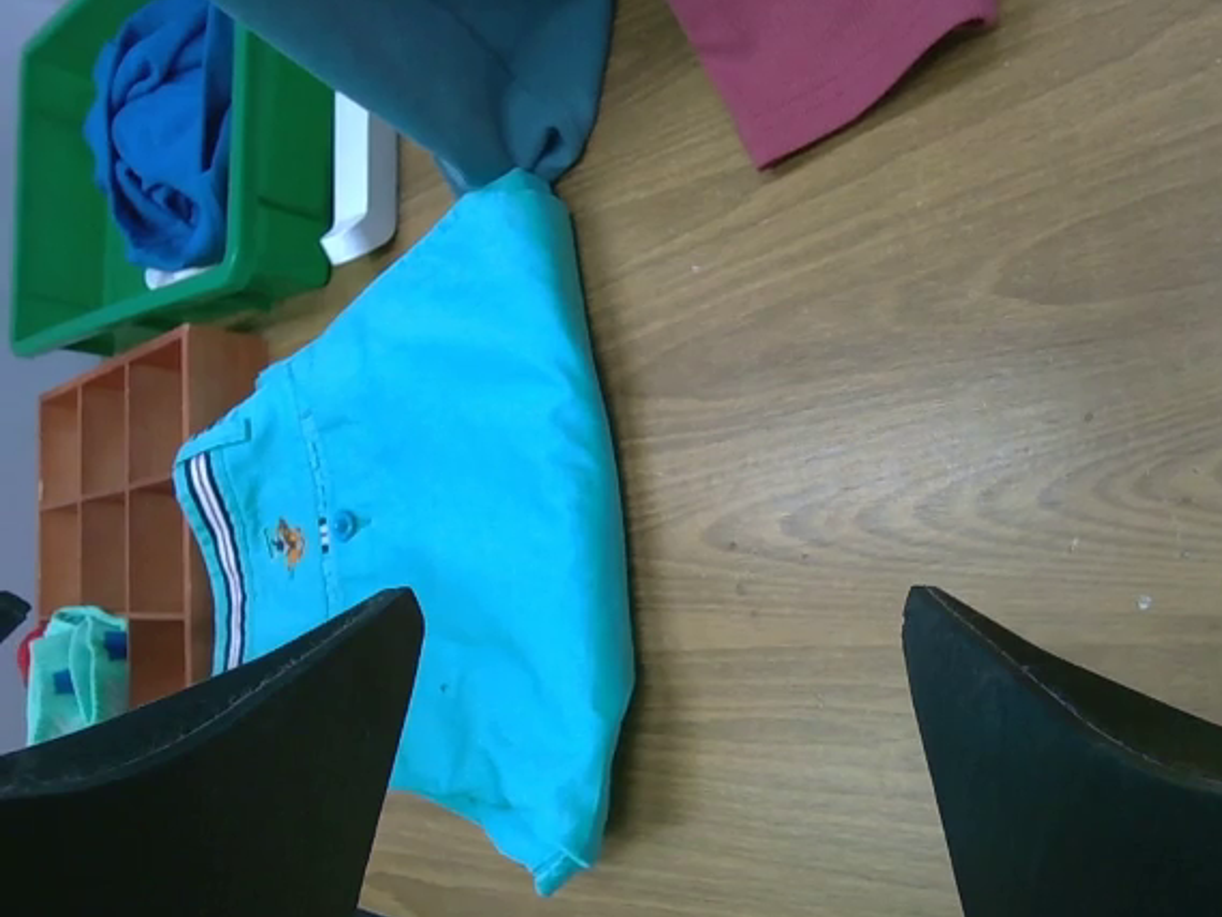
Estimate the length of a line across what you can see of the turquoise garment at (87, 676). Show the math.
True size ≈ 5.7 cm
Endpoints: (31, 676), (127, 676)
Apparent size = 127 − 31 = 96 px
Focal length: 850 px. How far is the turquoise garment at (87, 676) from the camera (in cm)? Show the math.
Depth = focal length × true size / apparent size = 850 × 5.7 / 96 = 50.5 cm
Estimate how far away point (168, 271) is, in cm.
54.1
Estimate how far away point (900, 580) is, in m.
0.28
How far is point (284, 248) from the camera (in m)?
0.47
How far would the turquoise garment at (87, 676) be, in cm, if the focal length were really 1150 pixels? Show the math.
Depth = focal length × true size / apparent size = 1150 × 5.7 / 96 = 68.3 cm
